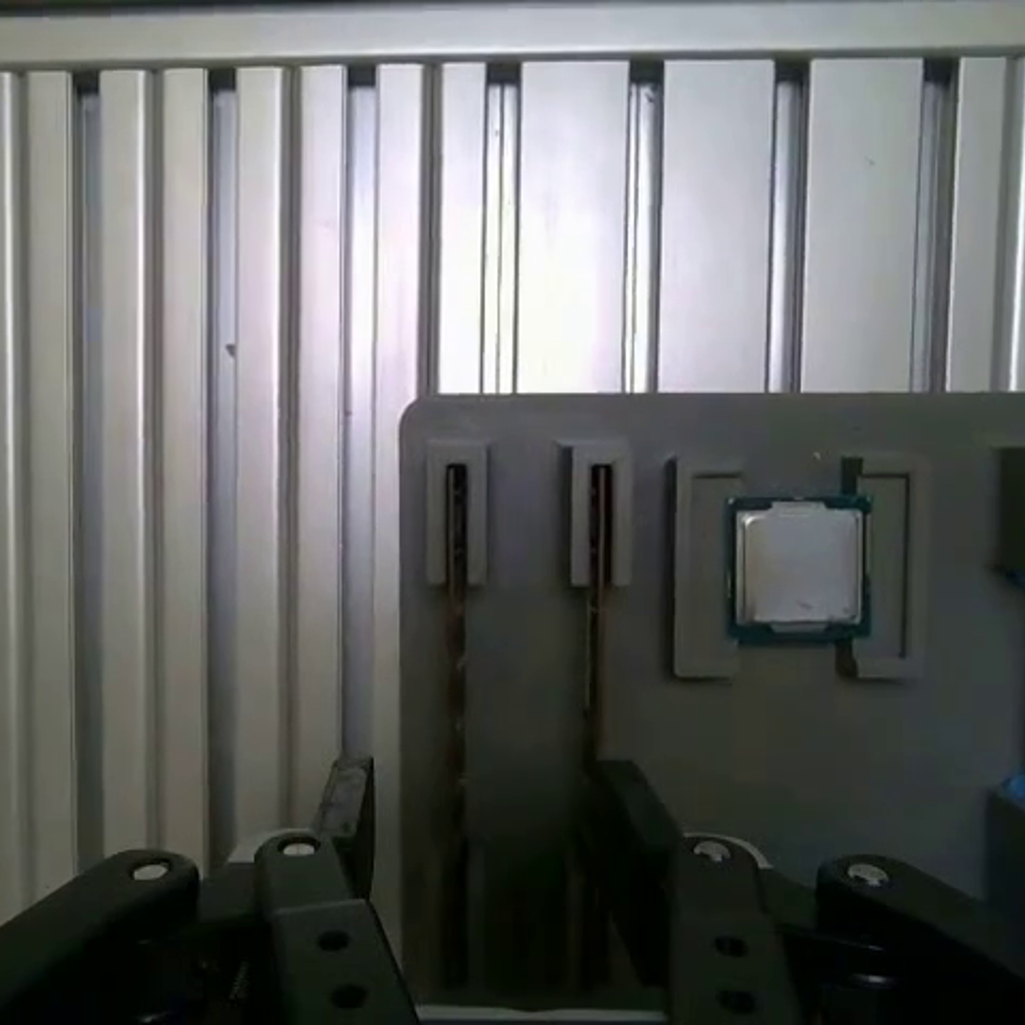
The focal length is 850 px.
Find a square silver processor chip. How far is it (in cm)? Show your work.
Location: (797, 549)
Endpoints: (799, 500), (799, 633)
Apparent span = 633 − 500 = 133 px
True span ≈ 3.4 cm
Depth = focal length × true span ÷ apparent span = 850 × 3.4 ÷ 133 = 21.7 cm
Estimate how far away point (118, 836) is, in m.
0.25
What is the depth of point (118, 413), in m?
0.24
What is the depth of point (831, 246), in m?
0.23
